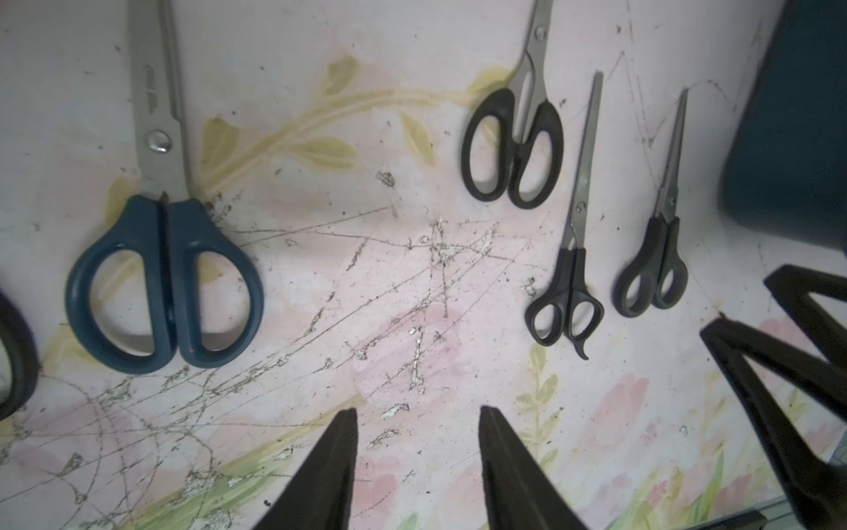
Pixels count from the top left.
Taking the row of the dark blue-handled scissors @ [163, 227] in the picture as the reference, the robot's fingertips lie below it.
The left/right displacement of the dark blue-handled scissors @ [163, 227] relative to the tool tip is 10.1 centimeters left.
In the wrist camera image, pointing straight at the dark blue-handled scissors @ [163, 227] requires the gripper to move up.
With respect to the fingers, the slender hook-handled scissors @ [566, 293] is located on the right.
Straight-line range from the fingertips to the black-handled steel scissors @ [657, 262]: 20.2 centimeters.
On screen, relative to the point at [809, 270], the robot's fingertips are lower.
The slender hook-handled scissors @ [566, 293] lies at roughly 18.8 centimeters from the camera.
